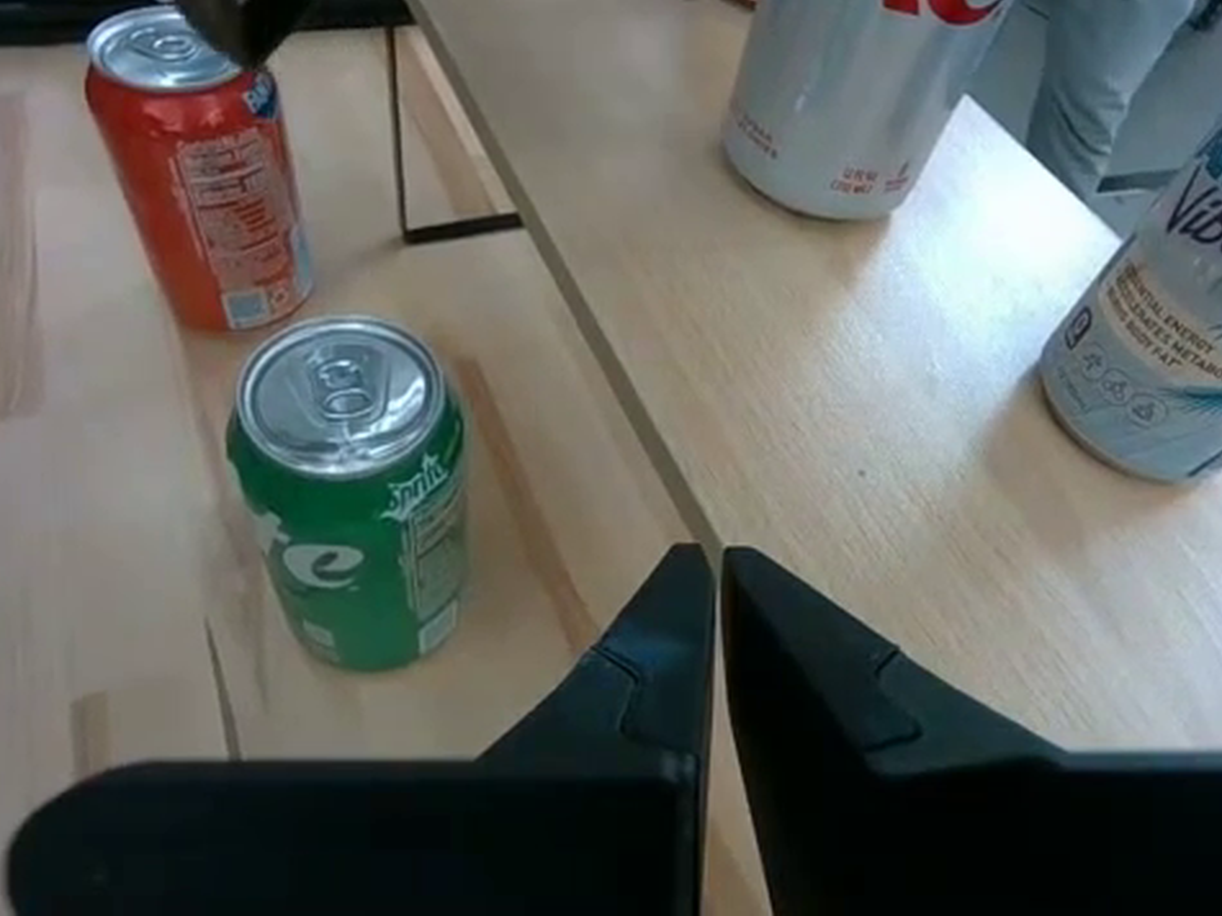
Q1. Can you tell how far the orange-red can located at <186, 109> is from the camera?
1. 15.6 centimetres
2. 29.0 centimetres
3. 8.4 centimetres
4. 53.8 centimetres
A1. 2.

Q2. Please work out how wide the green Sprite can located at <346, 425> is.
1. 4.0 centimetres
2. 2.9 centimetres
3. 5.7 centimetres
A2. 3.

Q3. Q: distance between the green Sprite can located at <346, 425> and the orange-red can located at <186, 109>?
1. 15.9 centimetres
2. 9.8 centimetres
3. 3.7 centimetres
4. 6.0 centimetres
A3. 1.

